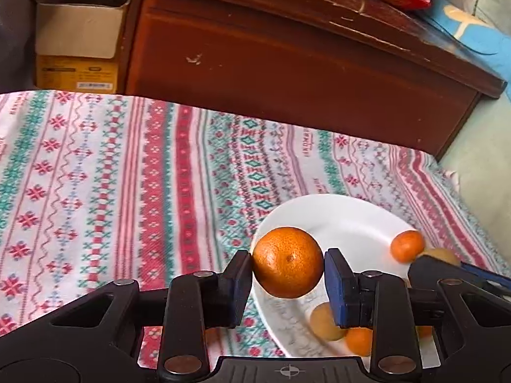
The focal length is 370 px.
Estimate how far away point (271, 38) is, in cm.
34.5
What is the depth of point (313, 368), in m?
0.060
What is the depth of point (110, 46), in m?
0.418
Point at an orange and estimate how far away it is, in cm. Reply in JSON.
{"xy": [286, 257], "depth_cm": 14.0}
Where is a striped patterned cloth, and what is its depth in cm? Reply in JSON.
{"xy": [63, 193], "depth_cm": 24.6}
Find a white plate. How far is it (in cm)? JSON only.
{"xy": [357, 226], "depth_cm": 34.2}
